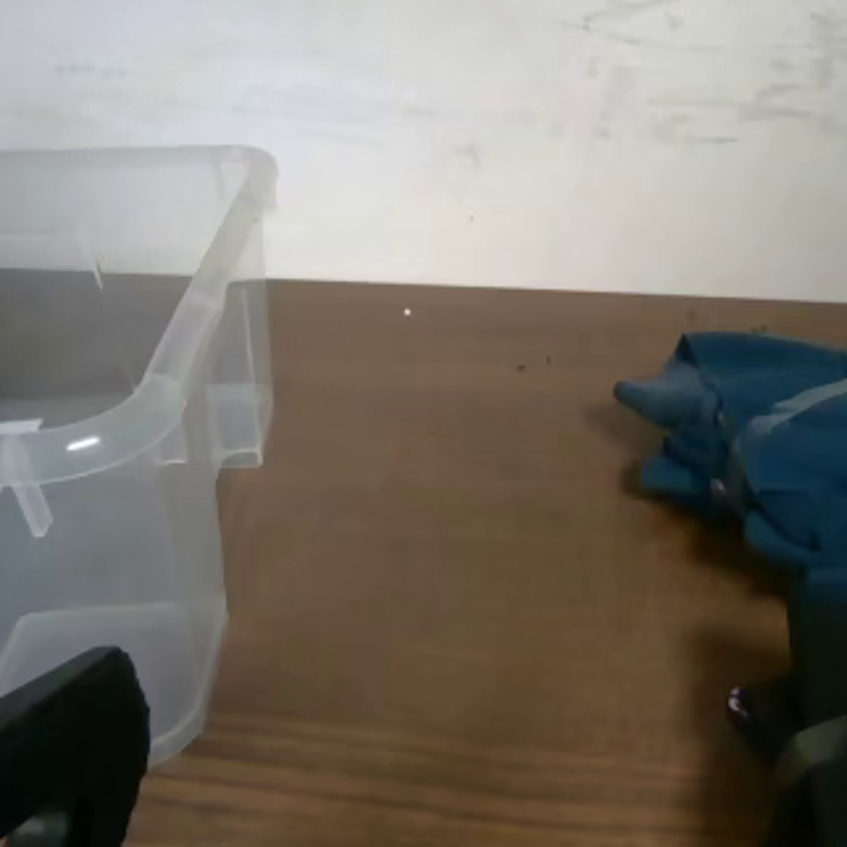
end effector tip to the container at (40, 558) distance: 180 millimetres
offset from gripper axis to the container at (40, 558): left by 132 millimetres; down by 61 millimetres
